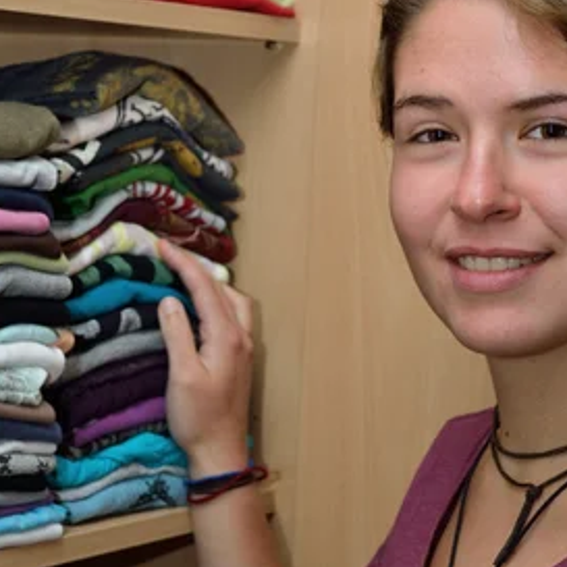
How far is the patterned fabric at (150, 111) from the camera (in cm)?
149.2
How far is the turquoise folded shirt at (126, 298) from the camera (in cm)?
147.8
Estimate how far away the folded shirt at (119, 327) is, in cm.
147.8
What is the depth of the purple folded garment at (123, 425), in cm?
148.3
